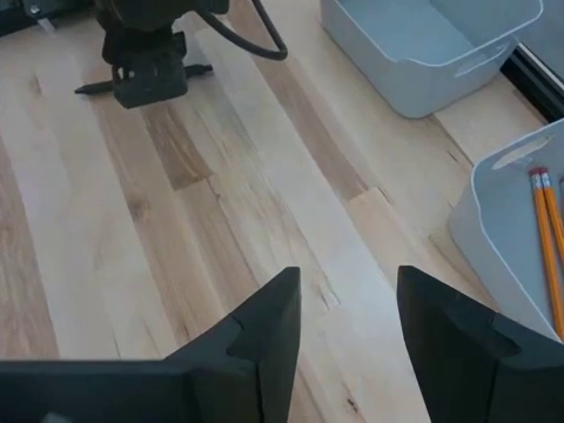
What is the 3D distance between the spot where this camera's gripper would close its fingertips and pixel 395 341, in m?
0.214

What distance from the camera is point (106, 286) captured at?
0.335m

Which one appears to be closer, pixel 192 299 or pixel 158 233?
pixel 192 299

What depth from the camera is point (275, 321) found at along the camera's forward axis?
2.83 inches

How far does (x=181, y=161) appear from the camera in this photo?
37.8 cm

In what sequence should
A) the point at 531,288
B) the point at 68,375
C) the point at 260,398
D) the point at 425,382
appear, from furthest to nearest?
the point at 531,288 > the point at 425,382 > the point at 260,398 > the point at 68,375

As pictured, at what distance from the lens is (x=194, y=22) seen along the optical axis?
1.483 feet

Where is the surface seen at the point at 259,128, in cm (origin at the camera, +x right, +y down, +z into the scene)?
(-2.2, -8.3, 38.5)

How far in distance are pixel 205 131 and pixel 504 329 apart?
1.183ft

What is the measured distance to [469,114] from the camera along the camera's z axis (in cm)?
36.9

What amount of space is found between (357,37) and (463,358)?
14.21 inches

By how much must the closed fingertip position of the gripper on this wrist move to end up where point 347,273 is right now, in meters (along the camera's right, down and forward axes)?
(0.036, 0.033, 0.210)

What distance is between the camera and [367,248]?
325 mm

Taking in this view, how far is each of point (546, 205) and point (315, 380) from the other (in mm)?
252

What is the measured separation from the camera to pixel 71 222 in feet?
1.190

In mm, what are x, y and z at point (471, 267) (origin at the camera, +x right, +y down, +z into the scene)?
(160, 47, 308)

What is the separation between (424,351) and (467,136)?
331 millimetres

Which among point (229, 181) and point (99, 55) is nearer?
point (229, 181)

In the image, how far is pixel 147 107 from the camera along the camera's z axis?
40.8cm

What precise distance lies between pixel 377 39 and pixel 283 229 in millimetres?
245

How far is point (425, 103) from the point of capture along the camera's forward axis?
34.8 cm

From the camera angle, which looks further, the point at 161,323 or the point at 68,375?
the point at 161,323

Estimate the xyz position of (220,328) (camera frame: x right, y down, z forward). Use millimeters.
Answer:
(-11, 21, 71)

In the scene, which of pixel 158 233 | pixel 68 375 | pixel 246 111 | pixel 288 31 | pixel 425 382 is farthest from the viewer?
pixel 288 31

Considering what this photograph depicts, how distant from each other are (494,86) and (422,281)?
376 millimetres

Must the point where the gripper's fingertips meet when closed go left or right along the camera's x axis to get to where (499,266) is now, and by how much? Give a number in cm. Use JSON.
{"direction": "right", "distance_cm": 13.7}

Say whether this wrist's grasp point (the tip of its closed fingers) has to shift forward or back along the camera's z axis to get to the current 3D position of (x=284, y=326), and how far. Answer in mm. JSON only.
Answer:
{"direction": "back", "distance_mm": 30}
